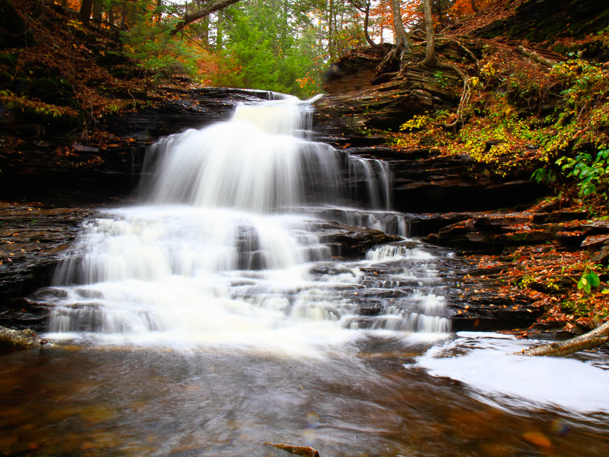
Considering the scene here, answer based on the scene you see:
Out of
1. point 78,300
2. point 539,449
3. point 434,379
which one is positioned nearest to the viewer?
point 539,449

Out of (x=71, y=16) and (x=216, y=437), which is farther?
(x=71, y=16)

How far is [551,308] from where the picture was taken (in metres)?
4.74

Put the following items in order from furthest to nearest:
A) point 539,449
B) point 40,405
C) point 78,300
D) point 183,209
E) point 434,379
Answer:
point 183,209
point 78,300
point 434,379
point 40,405
point 539,449

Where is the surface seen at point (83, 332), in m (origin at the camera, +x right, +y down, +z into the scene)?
(-2.99, 1.41, 4.66)

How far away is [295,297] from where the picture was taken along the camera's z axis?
5.58m

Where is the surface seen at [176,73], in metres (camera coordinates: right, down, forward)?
(-5.40, -6.56, 14.37)

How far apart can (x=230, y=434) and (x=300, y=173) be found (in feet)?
28.1

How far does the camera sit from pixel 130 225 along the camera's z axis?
7.33 m

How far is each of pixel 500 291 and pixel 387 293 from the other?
1.80 metres

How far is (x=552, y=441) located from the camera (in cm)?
239

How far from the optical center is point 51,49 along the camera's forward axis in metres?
10.8

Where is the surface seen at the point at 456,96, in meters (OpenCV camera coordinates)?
(5.81, -5.00, 12.47)

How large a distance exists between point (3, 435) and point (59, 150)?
9286 mm

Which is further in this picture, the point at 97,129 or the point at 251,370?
the point at 97,129

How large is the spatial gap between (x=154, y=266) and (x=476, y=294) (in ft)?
19.0

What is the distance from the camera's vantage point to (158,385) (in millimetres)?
3211

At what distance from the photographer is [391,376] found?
3.60 metres

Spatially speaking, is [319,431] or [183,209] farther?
[183,209]

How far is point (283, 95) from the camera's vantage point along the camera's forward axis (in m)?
15.8

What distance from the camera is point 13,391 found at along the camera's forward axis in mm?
2926

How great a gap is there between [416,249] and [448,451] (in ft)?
18.5

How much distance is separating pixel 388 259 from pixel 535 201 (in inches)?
184
